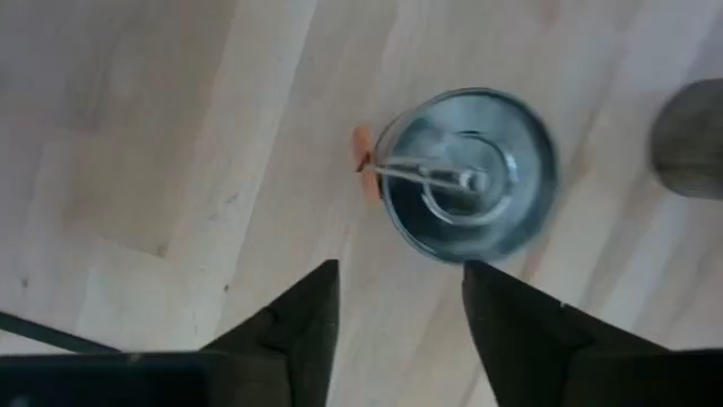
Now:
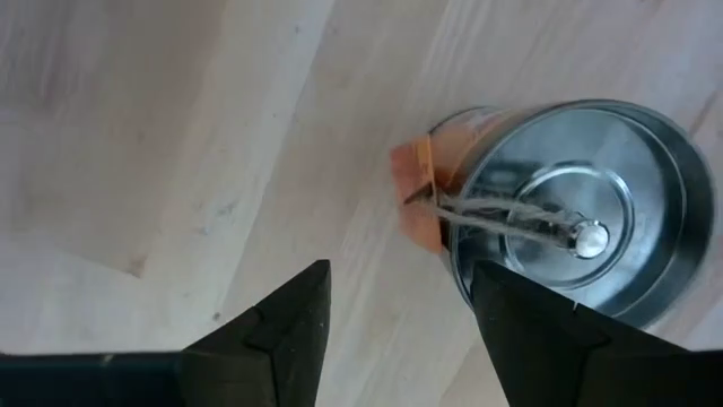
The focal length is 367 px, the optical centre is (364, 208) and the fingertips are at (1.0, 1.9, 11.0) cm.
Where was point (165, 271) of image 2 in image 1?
[184, 252]
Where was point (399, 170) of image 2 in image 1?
[356, 148]
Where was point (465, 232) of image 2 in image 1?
[393, 182]
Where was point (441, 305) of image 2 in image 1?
[407, 266]
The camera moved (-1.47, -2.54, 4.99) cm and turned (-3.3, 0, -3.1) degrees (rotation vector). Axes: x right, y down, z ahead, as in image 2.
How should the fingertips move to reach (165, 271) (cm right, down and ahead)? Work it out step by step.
Same point in image 1: (184, 252)
Lens distortion: small
Without the rotation = (184, 252) rotated by (3.3, 0, 3.1) degrees = (183, 221)
Parallax in y = 221 - 271 = -50 px
Pixels from centre = 221 - 208 = 13 px
Depth = (focal length × move down - pixels from centre × move ahead) / parallax = (367 × (-2.54) - 13 × 4.99) / (-50) = (-932.18 - 64.87) / (-50) = -997.05 / (-50) = 19.9 cm
Right of the camera = (x - centre x) × depth / focal length = (165 - 364) × 19.9 / 367 = -10.8 cm
Down from the camera = (y - centre y) × depth / focal length = (271 - 208) × 19.9 / 367 = 3.4 cm
Offset = (right, down, depth) - fingertips = (-10.8, 3.4, 19.9) - (1.0, 1.9, 11.0) = (-11.8, 1.5, 8.9) cm
Would the fingertips close on that exact spot? no
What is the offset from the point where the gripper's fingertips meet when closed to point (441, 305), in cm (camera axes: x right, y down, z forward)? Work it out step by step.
Same point in image 1: (407, 266)
Lens distortion: small
Without the rotation = (407, 266) rotated by (3.3, 0, 3.1) degrees = (404, 247)
Parallax in y = 247 - 305 = -58 px
Pixels from centre = 247 - 208 = 39 px
Depth = (focal length × move down - pixels from centre × move ahead) / parallax = (367 × (-2.54) - 39 × 4.99) / (-58) = (-932.18 - 194.61) / (-58) = -1126.79 / (-58) = 19.4 cm
Right of the camera = (x - centre x) × depth / focal length = (441 - 364) × 19.4 / 367 = 4.1 cm
Down from the camera = (y - centre y) × depth / focal length = (305 - 208) × 19.4 / 367 = 5.1 cm
Offset = (right, down, depth) - fingertips = (4.1, 5.1, 19.4) - (1.0, 1.9, 11.0) = (3.1, 3.2, 8.4) cm
Would the fingertips close on that exact spot? no
